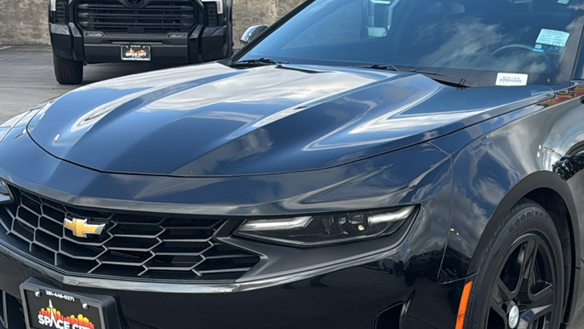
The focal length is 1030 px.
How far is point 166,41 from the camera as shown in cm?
1130

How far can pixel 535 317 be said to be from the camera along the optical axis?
3352mm

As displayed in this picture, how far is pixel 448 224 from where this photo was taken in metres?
2.85

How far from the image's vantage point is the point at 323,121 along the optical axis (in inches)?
129

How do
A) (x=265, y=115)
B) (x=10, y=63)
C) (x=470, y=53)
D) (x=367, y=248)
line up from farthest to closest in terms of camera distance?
(x=10, y=63)
(x=470, y=53)
(x=265, y=115)
(x=367, y=248)

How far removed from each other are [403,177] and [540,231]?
66cm

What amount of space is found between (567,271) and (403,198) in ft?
3.43

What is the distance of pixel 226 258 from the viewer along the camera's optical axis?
2.84 m

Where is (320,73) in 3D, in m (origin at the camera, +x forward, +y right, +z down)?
(4.03, 0.11, -0.35)

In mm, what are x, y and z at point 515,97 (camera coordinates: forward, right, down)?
(3560, 777, -231)

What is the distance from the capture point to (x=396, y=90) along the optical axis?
366 centimetres

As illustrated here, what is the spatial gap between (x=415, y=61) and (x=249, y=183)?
142cm

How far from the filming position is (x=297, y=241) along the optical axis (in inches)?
111

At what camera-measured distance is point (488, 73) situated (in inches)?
153

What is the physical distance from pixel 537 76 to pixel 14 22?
1427 cm

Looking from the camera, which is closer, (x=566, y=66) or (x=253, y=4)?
(x=566, y=66)

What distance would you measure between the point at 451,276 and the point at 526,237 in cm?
48

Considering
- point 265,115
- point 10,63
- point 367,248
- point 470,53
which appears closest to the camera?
point 367,248

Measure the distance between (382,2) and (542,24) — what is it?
2.51 ft

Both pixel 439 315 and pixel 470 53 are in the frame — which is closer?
pixel 439 315

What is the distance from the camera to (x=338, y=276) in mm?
2755

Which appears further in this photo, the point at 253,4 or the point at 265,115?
the point at 253,4

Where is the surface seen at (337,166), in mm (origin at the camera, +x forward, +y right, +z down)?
(2919, 128, 6)
